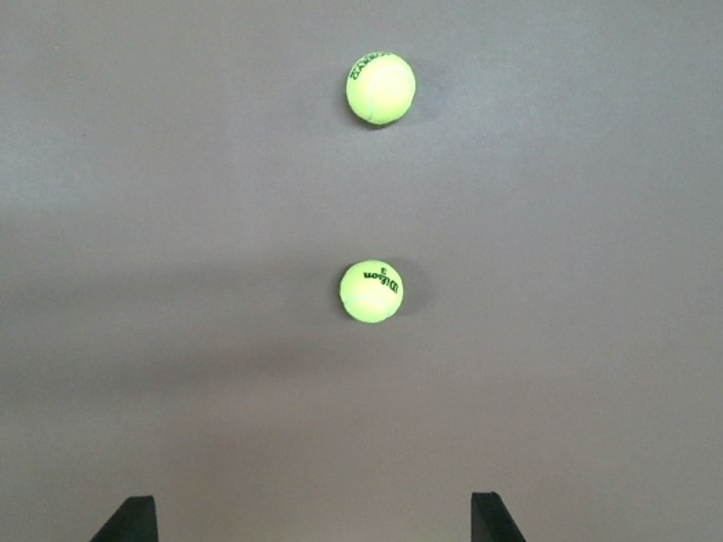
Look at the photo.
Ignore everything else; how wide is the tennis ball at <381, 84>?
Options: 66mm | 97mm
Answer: 66mm
